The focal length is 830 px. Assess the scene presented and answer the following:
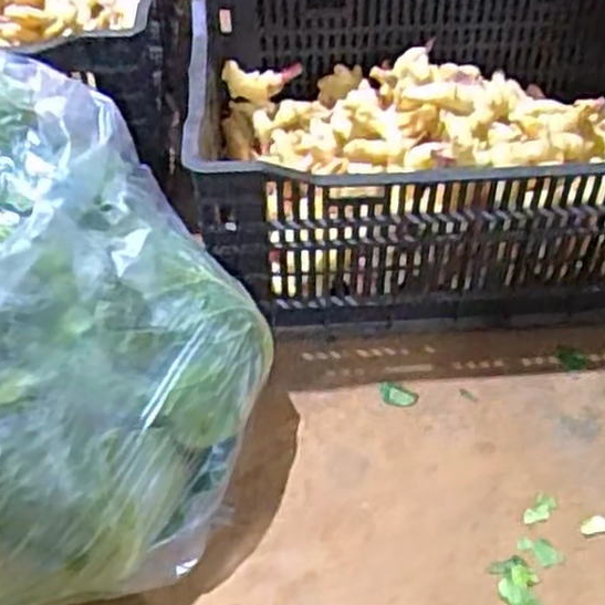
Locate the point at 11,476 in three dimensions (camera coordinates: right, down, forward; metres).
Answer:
(-0.201, 0.120, 0.576)

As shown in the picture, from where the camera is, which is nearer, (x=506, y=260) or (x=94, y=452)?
(x=94, y=452)

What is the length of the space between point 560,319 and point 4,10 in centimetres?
81.5

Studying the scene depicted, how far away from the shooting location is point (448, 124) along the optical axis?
2.758 feet

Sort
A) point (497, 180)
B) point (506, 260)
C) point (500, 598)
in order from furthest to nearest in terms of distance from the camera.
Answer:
1. point (506, 260)
2. point (497, 180)
3. point (500, 598)

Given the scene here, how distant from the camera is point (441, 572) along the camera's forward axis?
710 millimetres

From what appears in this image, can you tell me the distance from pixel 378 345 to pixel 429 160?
211 millimetres

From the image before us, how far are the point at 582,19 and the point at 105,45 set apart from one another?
612 millimetres

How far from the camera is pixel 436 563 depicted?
28.20 inches

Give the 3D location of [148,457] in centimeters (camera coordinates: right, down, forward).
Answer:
(-12.0, 12.1, 64.8)

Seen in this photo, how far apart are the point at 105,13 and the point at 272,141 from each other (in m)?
0.306

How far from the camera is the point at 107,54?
0.903 metres

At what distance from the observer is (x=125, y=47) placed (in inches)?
35.54

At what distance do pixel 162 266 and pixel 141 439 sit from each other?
0.152m

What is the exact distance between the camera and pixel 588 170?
0.759 metres

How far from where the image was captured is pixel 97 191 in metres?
0.754

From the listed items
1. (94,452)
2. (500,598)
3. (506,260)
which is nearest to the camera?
(94,452)

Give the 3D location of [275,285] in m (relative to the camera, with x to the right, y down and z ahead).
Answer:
(-0.027, -0.016, 0.855)

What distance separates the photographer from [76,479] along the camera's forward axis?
1.977ft

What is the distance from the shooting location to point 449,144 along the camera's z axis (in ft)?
2.584

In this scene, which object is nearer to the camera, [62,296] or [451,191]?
[62,296]

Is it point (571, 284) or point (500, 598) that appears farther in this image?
point (571, 284)

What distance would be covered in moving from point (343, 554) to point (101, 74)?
1.857 feet
